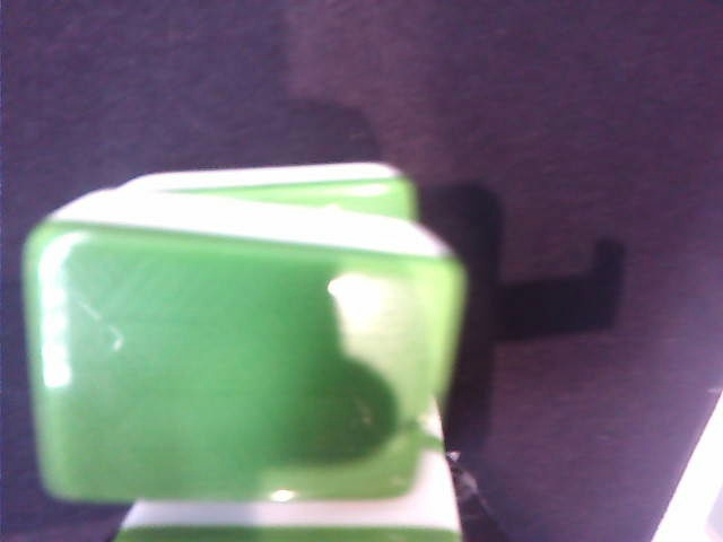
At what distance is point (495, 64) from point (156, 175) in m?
0.064

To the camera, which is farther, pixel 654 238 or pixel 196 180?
pixel 654 238

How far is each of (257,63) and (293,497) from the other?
69 mm

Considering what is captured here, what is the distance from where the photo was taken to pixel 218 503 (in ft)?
0.209

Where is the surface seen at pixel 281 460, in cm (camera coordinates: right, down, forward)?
(-1.1, 2.2, 6.1)

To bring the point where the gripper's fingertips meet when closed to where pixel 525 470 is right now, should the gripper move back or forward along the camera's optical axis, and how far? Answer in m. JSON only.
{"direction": "forward", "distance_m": 0.033}

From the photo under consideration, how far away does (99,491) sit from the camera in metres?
0.063

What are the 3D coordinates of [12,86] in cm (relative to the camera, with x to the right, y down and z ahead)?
(-5.8, -3.0, 8.3)

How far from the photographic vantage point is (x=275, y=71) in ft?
0.292

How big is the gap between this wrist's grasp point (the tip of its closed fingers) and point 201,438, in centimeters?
4.0

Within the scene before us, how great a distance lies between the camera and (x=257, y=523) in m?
0.063

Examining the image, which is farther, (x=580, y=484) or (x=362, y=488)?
(x=580, y=484)

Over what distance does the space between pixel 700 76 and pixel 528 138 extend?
0.122ft

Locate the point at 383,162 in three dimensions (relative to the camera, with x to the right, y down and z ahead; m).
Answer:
(0.002, -0.021, 0.097)

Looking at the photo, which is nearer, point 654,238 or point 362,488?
point 362,488

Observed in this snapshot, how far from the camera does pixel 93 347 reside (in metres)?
0.057

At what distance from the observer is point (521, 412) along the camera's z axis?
0.400 feet

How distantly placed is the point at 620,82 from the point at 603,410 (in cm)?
7.6

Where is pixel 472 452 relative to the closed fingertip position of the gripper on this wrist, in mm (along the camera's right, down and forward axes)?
(34, 5, 28)

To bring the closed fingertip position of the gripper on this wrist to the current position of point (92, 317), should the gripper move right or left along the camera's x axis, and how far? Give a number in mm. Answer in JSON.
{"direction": "left", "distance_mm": 21}

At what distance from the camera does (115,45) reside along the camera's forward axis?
0.084m

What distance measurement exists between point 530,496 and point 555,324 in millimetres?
48

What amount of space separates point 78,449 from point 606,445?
0.390 ft

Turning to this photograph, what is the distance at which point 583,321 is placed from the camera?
0.382 feet

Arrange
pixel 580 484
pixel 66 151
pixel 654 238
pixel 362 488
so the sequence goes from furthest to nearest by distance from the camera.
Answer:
pixel 580 484
pixel 654 238
pixel 66 151
pixel 362 488

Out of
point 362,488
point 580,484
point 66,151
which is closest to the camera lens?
point 362,488

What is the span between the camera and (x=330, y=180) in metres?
0.079
